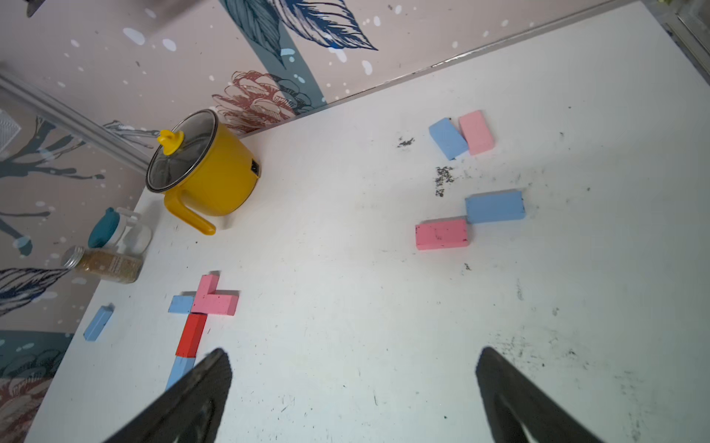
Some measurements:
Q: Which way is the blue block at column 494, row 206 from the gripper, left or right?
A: Right.
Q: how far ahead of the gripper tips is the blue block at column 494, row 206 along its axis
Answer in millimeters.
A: About 209 millimeters.
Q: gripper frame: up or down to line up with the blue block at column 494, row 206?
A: Down.
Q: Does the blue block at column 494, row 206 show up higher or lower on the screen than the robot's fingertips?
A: Higher.
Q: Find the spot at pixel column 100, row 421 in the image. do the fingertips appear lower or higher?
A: Higher.
